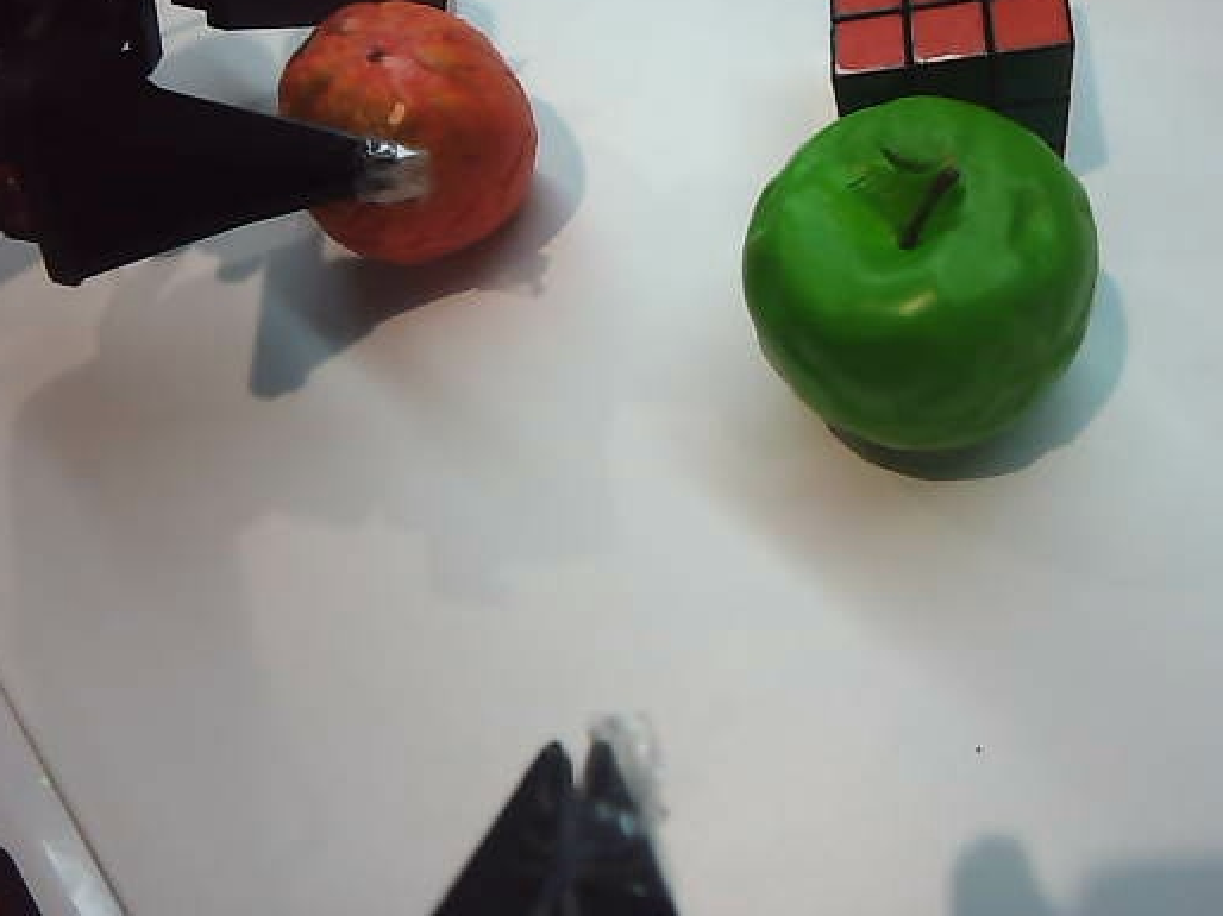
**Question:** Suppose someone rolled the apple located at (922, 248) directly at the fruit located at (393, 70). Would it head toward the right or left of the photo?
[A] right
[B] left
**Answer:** [B]

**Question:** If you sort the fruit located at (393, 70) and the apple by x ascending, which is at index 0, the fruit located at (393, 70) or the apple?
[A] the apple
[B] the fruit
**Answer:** [B]

